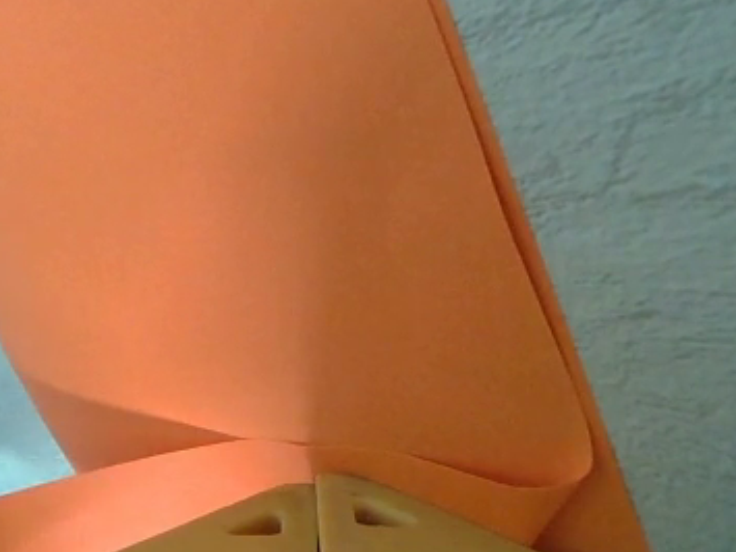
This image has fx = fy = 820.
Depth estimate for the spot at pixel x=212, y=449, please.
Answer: The spot at pixel x=212, y=449 appears at a camera distance of 10.4 centimeters.
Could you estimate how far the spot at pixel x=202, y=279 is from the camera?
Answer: Measured from the camera, the spot at pixel x=202, y=279 is 8.7 centimeters away.
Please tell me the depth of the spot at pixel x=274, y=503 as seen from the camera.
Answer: The z-distance from the camera to the spot at pixel x=274, y=503 is 8.5 centimeters.
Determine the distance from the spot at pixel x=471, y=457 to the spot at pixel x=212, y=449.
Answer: Straight-line distance, the spot at pixel x=471, y=457 to the spot at pixel x=212, y=449: 4.1 centimeters.
